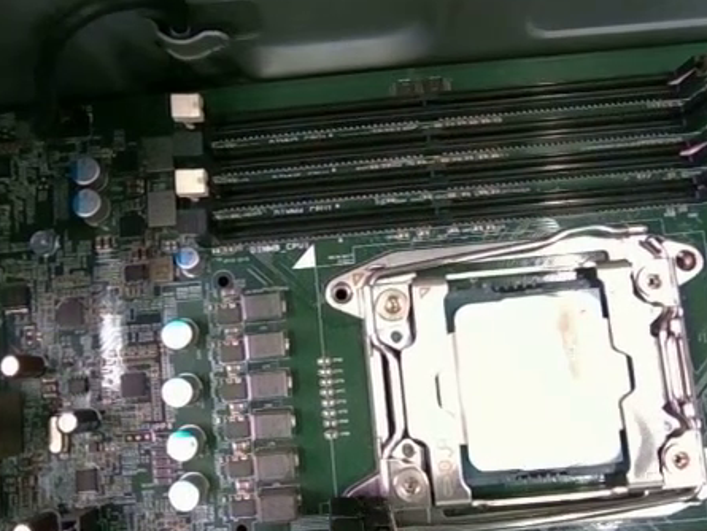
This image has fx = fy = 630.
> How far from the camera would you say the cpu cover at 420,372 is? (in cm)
16.3
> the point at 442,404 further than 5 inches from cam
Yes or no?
yes
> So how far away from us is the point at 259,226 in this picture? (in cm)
17.3
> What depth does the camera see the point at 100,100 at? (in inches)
7.0
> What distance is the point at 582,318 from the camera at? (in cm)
16.5
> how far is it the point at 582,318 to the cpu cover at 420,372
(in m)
0.044
